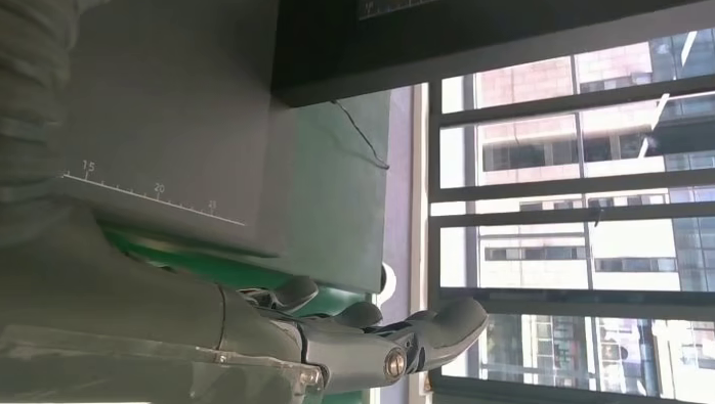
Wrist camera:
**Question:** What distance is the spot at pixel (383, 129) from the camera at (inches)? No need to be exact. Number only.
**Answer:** 22

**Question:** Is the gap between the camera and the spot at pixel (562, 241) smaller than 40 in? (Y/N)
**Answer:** N

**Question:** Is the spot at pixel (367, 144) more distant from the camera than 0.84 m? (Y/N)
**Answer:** N

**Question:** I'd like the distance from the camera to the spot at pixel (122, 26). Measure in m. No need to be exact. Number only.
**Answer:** 0.25

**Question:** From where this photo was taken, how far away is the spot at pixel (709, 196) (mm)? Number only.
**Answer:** 1360

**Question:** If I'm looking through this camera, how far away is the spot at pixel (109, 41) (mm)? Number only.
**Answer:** 243

